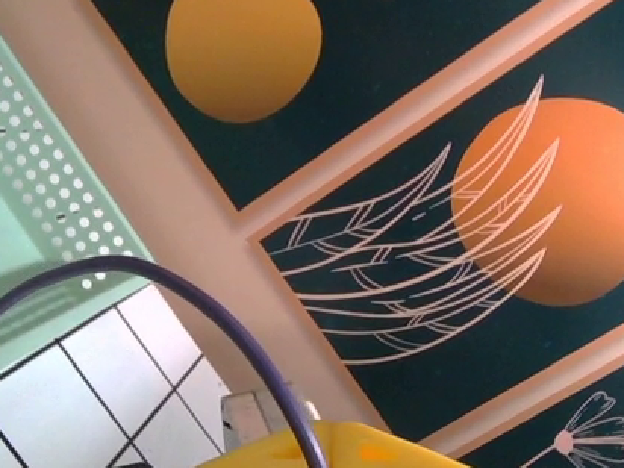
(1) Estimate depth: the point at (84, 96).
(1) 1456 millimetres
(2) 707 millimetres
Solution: 2
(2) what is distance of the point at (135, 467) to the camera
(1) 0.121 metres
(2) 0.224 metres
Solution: 2
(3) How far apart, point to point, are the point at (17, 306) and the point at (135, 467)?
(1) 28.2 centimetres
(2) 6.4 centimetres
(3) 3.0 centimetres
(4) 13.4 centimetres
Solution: 1
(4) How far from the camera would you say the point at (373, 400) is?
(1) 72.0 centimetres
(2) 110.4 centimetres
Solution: 1
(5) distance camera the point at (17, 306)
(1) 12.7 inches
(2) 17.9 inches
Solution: 2
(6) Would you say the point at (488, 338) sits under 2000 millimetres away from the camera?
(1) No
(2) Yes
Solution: 2
